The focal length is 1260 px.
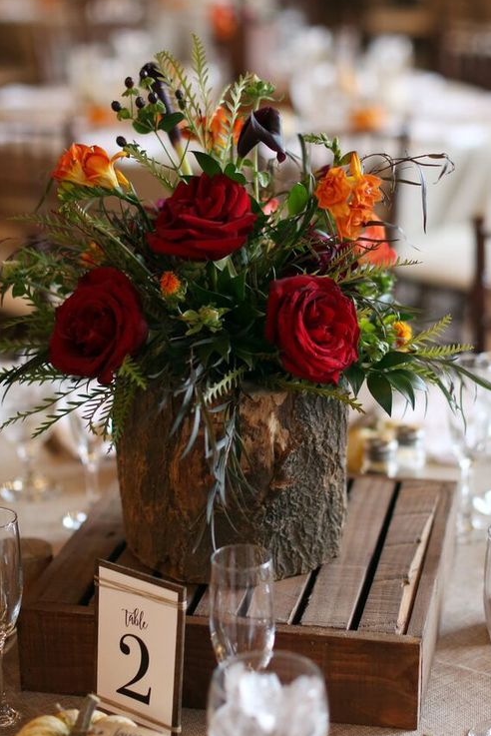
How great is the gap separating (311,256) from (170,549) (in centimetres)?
33

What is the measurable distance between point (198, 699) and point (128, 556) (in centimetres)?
19

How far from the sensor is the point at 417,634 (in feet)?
3.89

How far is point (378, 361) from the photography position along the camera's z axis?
1.25 metres

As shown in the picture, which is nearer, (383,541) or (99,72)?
(383,541)

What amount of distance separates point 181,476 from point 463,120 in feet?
10.0

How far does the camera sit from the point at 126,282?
115cm

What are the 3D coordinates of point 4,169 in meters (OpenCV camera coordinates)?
(-0.73, -0.60, 3.84)

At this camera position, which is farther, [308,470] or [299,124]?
[299,124]

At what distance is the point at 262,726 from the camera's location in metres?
0.89

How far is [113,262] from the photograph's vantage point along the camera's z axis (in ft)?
4.02

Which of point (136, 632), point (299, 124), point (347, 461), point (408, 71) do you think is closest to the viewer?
point (136, 632)

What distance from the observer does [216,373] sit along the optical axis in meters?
1.19

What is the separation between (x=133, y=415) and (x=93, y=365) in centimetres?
14

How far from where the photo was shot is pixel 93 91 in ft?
13.7

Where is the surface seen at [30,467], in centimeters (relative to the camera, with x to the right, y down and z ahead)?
(-30, 14, 180)

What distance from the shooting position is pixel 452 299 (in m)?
4.35

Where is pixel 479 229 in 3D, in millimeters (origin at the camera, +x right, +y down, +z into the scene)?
(444, -263, 2375)

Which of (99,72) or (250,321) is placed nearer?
(250,321)

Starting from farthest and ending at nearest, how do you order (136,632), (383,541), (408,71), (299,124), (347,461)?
(408,71), (299,124), (347,461), (383,541), (136,632)

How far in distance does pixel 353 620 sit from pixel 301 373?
0.85 feet

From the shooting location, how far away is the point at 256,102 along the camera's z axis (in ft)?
4.05

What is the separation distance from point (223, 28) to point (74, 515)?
2.97 meters
